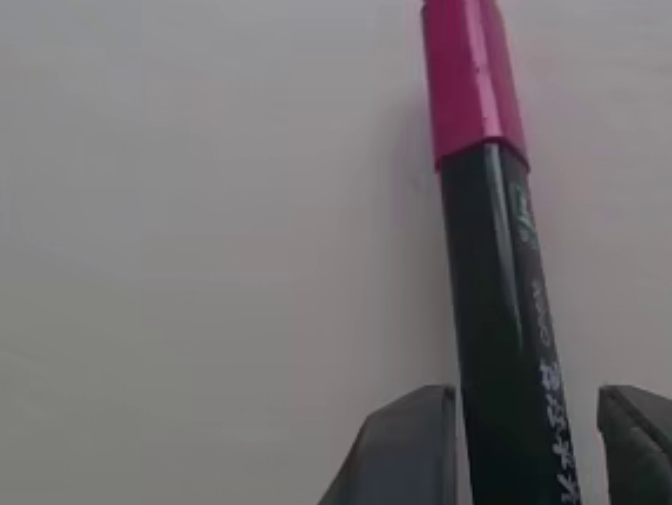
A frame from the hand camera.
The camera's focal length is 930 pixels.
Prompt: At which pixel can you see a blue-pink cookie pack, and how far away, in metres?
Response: not in the image

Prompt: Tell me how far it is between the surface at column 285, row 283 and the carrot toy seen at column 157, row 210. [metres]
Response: not in this picture

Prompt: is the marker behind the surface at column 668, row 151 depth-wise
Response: no

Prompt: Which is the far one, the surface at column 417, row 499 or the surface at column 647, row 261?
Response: the surface at column 647, row 261

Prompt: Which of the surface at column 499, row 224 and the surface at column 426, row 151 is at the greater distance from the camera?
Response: the surface at column 426, row 151

